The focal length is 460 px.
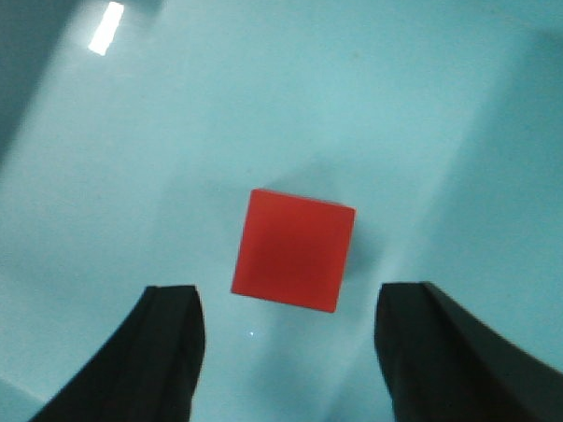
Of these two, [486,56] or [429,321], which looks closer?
[429,321]

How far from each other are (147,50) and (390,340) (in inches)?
6.18

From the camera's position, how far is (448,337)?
0.299ft

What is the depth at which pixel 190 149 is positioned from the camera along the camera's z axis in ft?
0.644

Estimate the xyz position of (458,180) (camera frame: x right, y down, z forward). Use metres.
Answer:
(0.075, -0.013, 0.195)

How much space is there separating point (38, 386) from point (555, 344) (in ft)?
0.715

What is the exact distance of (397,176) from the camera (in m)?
0.195

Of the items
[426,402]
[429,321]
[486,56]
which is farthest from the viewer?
[486,56]

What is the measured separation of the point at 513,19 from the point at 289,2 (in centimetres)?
9.3

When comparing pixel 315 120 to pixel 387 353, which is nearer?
pixel 387 353

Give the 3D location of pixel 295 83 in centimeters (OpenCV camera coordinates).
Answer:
(0.6, -5.4, 19.4)

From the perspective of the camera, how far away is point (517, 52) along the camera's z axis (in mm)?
191

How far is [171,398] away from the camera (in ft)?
0.272

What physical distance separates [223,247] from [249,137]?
4.9 centimetres

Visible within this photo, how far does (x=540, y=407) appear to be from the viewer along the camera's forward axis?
65mm

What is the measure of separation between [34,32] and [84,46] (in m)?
0.023

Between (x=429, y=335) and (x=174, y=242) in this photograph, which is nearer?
(x=429, y=335)

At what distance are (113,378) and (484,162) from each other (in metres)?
0.168

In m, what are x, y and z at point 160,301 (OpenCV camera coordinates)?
(-0.027, 0.020, 0.105)

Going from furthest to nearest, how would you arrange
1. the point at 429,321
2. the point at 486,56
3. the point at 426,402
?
the point at 486,56
the point at 429,321
the point at 426,402

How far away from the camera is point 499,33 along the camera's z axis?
0.190 meters

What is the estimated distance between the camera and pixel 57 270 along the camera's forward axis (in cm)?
20.1

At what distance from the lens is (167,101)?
19.6 centimetres
